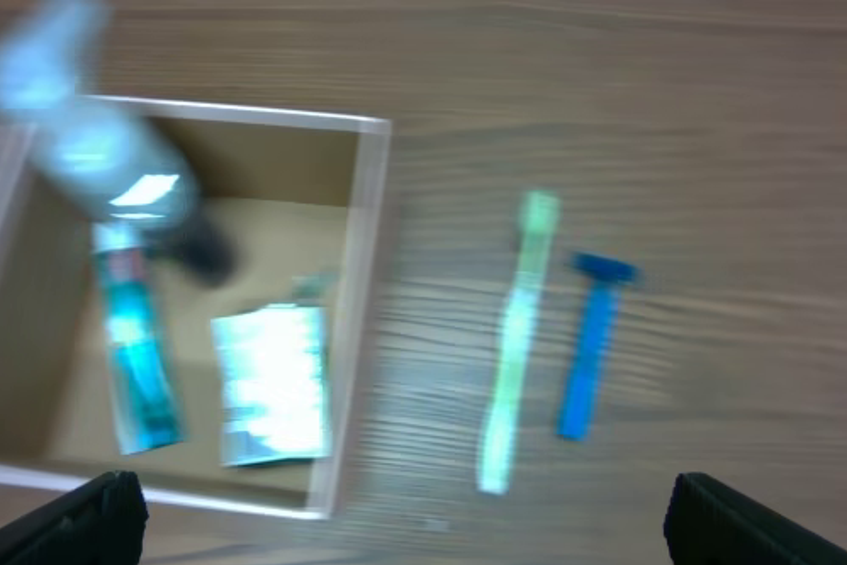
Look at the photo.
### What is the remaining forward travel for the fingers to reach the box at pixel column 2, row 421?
Approx. 16 centimetres

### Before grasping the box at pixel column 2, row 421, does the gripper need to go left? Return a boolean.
True

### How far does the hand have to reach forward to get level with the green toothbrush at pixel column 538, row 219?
Approx. 26 centimetres

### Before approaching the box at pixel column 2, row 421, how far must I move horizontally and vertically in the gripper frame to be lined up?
Left 21 centimetres; down 10 centimetres

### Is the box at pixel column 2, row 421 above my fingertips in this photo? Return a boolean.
True

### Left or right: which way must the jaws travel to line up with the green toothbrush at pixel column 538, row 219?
Right

